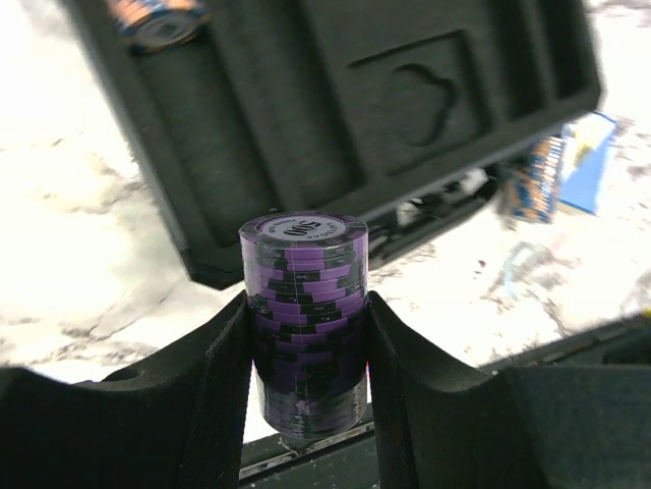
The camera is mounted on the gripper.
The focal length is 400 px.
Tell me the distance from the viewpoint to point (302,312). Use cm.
11.4cm

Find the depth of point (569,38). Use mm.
298mm

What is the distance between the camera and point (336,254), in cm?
11.1cm

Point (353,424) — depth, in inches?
5.2in

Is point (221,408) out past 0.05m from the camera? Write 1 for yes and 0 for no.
1

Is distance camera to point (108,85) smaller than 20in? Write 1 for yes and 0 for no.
1

